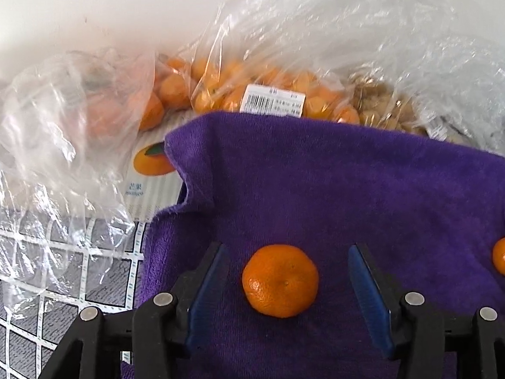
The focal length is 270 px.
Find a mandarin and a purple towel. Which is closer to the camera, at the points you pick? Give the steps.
Mandarin: at (280, 280), depth ≈ 12.7 cm
Purple towel: at (336, 182), depth ≈ 21.4 cm
Compare the depths: 12.7 < 21.4
Closer: mandarin
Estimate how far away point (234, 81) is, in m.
0.236
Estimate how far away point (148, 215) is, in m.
0.179
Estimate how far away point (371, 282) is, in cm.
8.1
